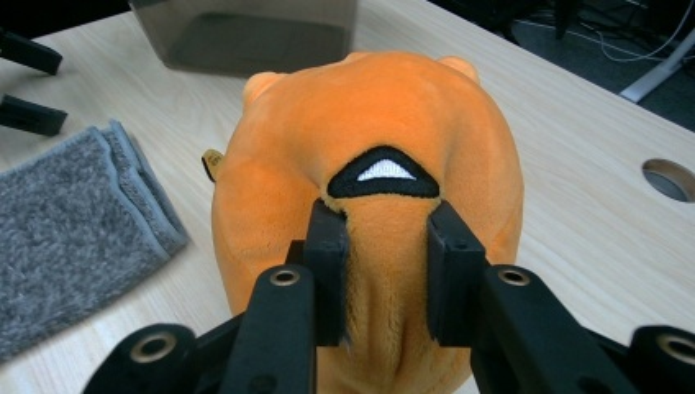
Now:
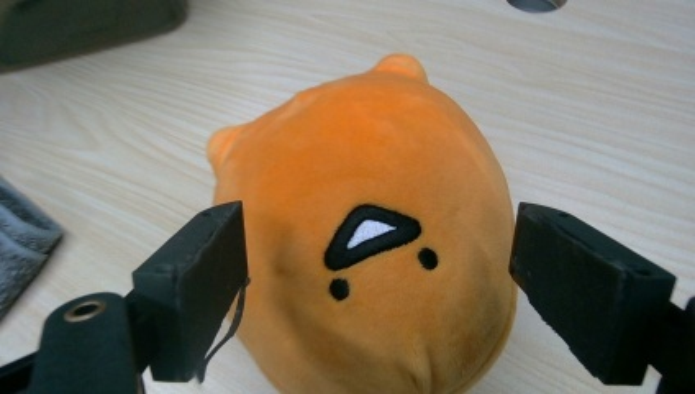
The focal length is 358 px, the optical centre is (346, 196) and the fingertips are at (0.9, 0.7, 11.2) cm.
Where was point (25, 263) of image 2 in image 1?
[154, 260]
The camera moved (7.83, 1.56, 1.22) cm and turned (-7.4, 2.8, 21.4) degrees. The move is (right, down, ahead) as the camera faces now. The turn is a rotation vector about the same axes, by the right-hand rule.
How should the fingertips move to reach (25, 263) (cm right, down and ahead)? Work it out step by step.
In image 1: (154, 260)
Lens distortion: small
Corrected for the turn = (154, 260) rotated by (7.4, -2.8, -21.4) degrees = (165, 284)
Disparity in x = 165 - 25 = 140 px
Pixels from centre = 165 - 346 = -181 px
Depth = (focal length * move right - pixels from centre * move ahead) / disparity = (358 * 7.83 - (-181) * 1.22) / 140 = (2803.14 - (-220.82)) / 140 = 3023.96 / 140 = 21.6 cm
Right of the camera: about -19.6 cm
Down from the camera: about 4.1 cm
From the fingertips = (right, down, depth) - fingertips = (-19.6, 4.1, 21.6) - (0.9, 0.7, 11.2) = (-20.5, 3.4, 10.4) cm
Would closing now pinch that exact spot? no
